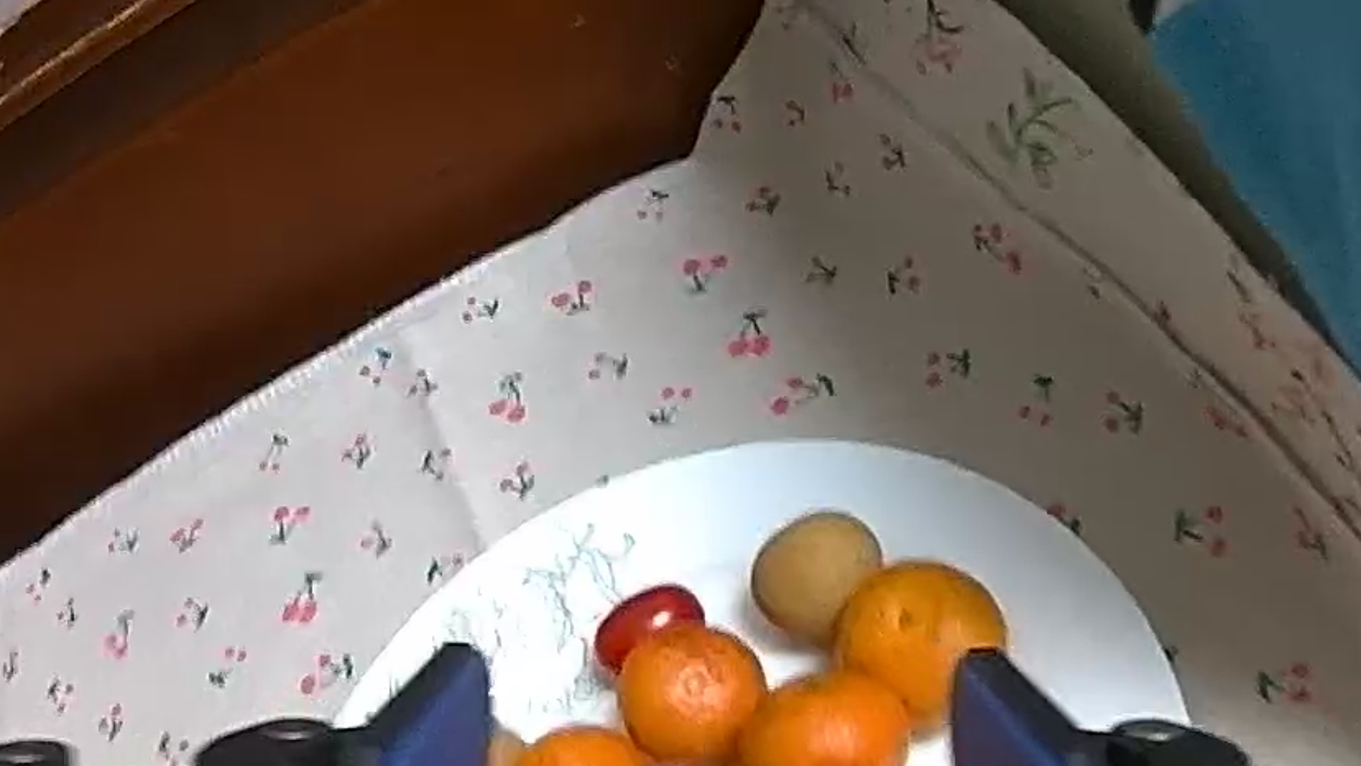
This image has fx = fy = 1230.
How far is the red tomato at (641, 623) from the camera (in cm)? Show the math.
True span ~ 2.6 cm
Edges: (594, 651), (692, 594)
Apparent span = sqrt((692 - 594)**2 + (651 - 594)**2) = 113 px
Depth = focal length * true span / apparent span = 1230 * 2.6 / 113 = 28.3 cm
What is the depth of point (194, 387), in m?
0.435
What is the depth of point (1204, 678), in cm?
22.9
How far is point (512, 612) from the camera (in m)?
0.298
